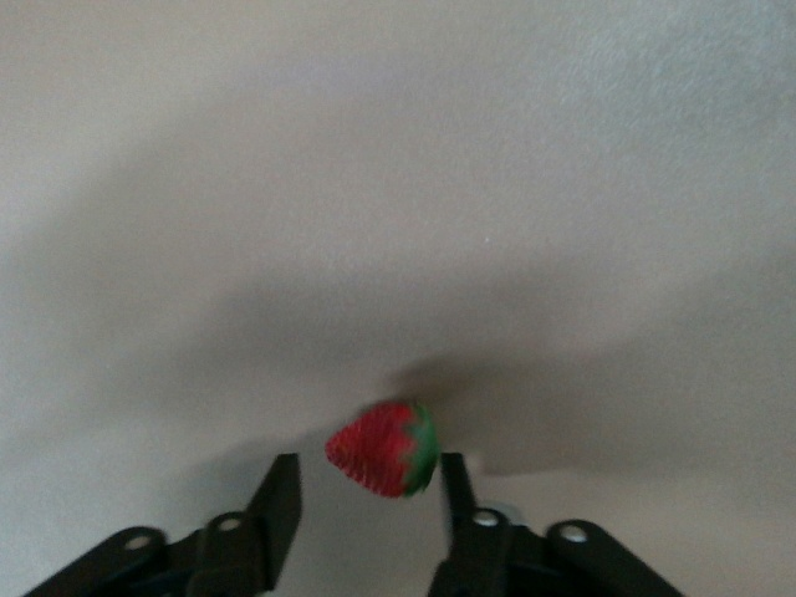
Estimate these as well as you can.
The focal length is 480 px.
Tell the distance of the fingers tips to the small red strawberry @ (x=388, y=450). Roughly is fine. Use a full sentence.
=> The distance from the fingertips to the small red strawberry @ (x=388, y=450) is 2 cm.
